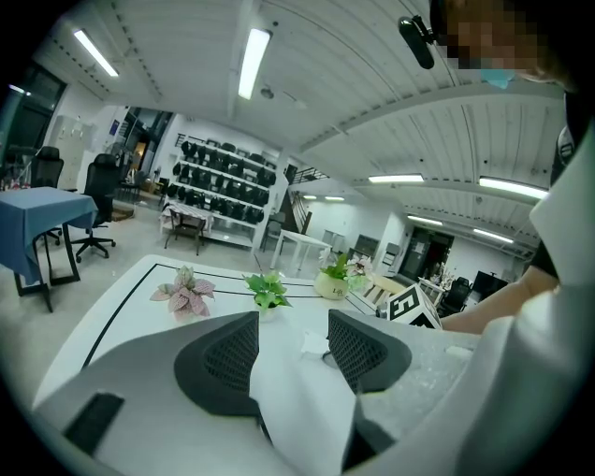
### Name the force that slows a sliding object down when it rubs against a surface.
Friction

### Of the point at (290, 165) and the point at (414, 179), which has the smaller depth?
the point at (414, 179)

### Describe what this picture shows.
A wide-angle view over a gripper's black jaws shows a white table with artificial-looking plants and flowers, in a large bright room with shelves, chairs and a person at the right.

### Not the pixel distance, the real one: how far is the point at (291, 126) from the tape measure at pixel (316, 344)? A rough figure will do. Don't use digits.
three hundred fifty-five centimetres

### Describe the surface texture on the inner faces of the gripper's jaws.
They have a dark, mesh-like textured pattern.

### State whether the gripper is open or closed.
It is open.

